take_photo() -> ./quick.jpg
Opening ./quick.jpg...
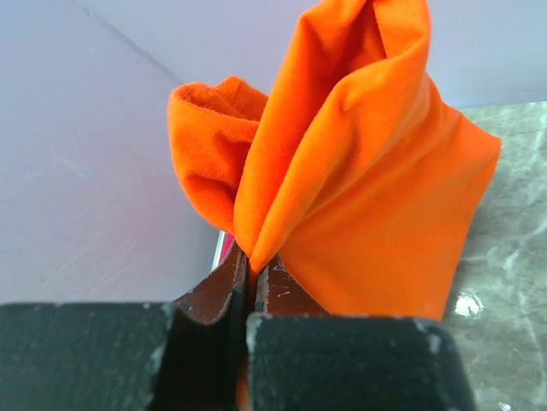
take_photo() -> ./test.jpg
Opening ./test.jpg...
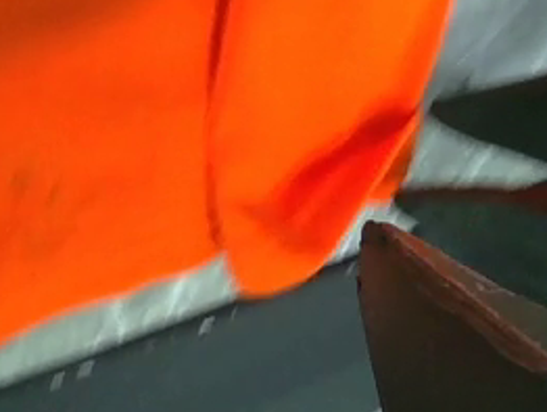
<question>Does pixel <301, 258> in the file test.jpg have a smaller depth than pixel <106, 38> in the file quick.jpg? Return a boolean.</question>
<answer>true</answer>
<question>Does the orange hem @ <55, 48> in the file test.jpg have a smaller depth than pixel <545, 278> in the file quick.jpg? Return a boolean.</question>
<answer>true</answer>
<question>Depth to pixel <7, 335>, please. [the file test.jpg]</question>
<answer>approx. 21.8 cm</answer>
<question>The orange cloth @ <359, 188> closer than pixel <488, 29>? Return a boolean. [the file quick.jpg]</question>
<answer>true</answer>
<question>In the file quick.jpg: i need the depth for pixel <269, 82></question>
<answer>approx. 38.9 cm</answer>
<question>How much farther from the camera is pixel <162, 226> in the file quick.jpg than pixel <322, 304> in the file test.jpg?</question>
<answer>7.4 cm</answer>
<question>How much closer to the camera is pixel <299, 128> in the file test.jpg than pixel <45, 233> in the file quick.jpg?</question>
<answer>6.4 cm</answer>
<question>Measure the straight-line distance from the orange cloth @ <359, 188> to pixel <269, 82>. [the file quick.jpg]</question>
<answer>approx. 28.5 cm</answer>
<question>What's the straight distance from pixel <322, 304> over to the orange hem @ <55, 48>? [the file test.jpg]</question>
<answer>approx. 19.8 cm</answer>
